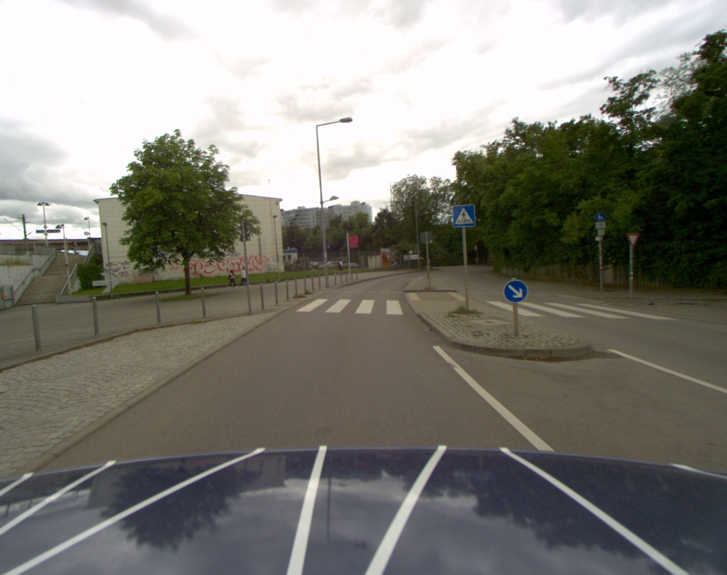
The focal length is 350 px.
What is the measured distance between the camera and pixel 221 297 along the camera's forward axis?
21.5m

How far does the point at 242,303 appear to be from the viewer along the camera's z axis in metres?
16.2

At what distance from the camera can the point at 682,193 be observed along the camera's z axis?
15.6m

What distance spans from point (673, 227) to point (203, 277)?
119 ft

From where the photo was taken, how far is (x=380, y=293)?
20.4 meters

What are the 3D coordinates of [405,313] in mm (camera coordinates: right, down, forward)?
(1346, 898, 12694)

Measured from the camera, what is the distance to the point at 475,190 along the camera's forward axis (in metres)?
38.9

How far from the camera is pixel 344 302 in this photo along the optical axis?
15.9m

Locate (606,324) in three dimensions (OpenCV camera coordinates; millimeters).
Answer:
(6464, 961, 10489)

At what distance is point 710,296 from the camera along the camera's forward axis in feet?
48.9

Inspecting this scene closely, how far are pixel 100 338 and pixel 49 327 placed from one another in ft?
25.3

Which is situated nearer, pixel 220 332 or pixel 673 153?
pixel 220 332

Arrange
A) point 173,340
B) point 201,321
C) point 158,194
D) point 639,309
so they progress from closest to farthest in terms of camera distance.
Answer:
point 173,340
point 201,321
point 639,309
point 158,194

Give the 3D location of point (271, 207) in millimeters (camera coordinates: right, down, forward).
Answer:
(-10924, -9258, 39459)

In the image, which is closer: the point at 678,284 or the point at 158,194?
the point at 678,284

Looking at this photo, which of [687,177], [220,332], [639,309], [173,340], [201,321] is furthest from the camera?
[687,177]

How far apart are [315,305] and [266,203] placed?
1123 inches

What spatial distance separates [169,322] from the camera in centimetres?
1129

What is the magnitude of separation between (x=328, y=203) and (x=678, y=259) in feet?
54.0

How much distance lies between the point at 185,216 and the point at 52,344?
53.7ft

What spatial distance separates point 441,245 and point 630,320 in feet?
207

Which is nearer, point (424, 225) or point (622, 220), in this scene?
point (622, 220)

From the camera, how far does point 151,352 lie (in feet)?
21.6
